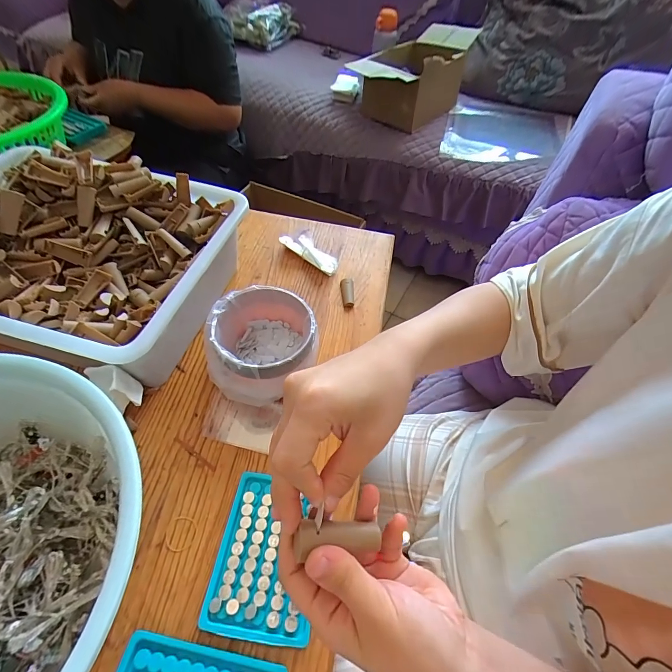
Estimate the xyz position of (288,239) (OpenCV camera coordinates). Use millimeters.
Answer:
(-77, -157, 581)

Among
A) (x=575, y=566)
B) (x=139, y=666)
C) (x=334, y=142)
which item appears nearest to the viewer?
(x=575, y=566)

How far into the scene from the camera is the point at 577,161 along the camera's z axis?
1.462 ft

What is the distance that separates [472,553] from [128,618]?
0.304 metres

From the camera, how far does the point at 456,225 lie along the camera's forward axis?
40.69 inches

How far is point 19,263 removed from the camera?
1.357 ft

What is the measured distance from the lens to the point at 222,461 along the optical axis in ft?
1.299

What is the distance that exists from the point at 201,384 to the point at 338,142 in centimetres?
88.7

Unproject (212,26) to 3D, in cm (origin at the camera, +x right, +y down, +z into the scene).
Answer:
(-29.3, -73.4, 85.1)

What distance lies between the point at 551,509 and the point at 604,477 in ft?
0.167

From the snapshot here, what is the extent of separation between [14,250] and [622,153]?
714mm

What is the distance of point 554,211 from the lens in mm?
407

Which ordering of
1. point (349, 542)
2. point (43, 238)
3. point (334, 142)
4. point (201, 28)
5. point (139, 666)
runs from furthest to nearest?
point (334, 142) → point (201, 28) → point (43, 238) → point (139, 666) → point (349, 542)

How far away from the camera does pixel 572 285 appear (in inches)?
11.03

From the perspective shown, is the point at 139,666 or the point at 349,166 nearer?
the point at 139,666

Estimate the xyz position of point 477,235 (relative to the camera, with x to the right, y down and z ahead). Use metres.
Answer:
(0.412, -0.293, 1.043)

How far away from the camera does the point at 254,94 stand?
45.38 inches

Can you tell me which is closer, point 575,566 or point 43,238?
point 575,566

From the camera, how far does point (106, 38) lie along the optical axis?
87.0 cm

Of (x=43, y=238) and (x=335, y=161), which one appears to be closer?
(x=43, y=238)

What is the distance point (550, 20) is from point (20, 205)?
124.4 cm

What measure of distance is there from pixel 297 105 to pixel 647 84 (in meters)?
1.001

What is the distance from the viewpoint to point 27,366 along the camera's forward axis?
328 mm
